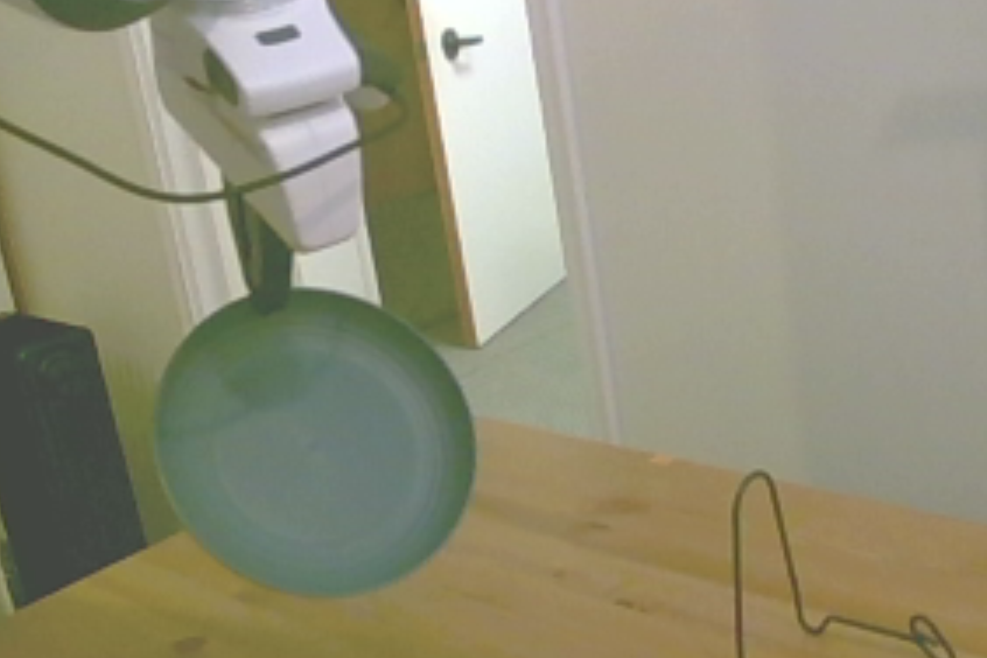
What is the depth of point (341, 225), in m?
0.72
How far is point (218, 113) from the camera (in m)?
0.75
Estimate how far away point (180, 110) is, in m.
0.81
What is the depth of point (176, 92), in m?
0.80
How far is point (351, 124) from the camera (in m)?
0.70
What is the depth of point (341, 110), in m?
0.70
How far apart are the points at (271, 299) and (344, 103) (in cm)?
17.6
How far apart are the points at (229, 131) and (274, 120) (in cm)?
7.4
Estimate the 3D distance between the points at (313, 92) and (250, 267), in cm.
17.5
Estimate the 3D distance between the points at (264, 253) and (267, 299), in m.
0.04
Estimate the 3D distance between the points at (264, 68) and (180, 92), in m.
0.15
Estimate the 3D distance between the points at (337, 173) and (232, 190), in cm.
12.5
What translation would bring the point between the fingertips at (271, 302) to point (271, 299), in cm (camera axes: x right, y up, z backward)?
0.4, 0.3, 1.4
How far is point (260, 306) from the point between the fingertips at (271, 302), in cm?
1.6
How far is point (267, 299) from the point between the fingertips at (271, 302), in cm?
1.6
